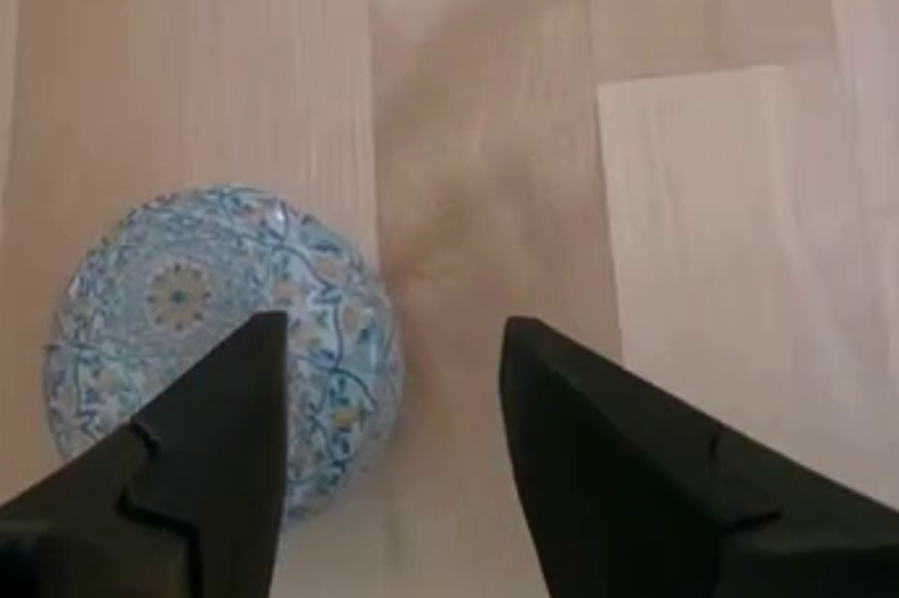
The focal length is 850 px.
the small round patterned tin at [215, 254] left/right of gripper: left
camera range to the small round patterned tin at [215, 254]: 145 mm
